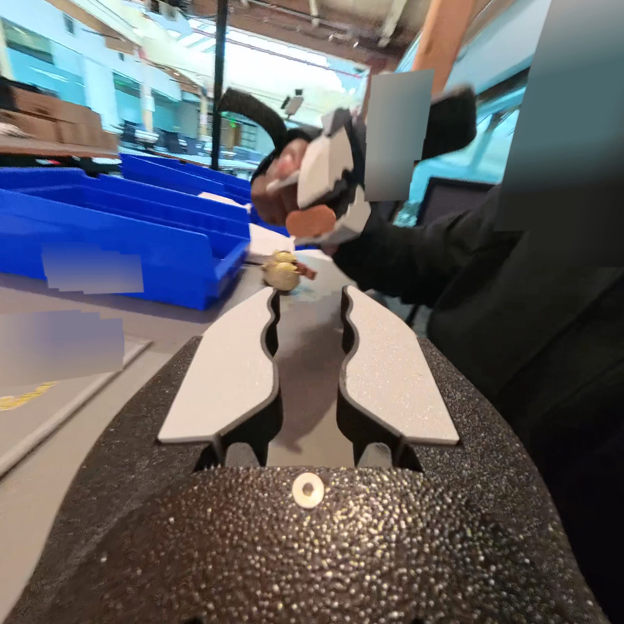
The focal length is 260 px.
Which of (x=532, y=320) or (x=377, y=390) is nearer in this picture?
(x=377, y=390)

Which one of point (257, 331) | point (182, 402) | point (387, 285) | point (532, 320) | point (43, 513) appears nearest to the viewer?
point (182, 402)

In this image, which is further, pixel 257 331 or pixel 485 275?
pixel 485 275

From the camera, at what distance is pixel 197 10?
463.2 centimetres

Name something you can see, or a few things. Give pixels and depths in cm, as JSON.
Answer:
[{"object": "booklet", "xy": [50, 405], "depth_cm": 18.7}]

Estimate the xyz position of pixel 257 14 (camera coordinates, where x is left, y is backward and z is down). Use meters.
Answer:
(0.962, -4.627, -5.253)

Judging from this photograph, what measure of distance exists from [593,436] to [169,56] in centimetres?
749.8

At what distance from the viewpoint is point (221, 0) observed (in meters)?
1.113

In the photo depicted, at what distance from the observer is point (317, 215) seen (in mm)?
152

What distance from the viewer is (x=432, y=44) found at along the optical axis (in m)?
1.282

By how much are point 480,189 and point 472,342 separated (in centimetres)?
69.9

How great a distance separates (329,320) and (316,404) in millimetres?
165

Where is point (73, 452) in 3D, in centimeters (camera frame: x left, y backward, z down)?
(15.3, -16.8, 9.0)

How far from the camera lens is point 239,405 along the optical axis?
0.069m

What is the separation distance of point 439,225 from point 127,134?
6431mm

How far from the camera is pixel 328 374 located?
289 mm

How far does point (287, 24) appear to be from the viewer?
4.546 meters

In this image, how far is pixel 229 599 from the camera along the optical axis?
0.123 ft
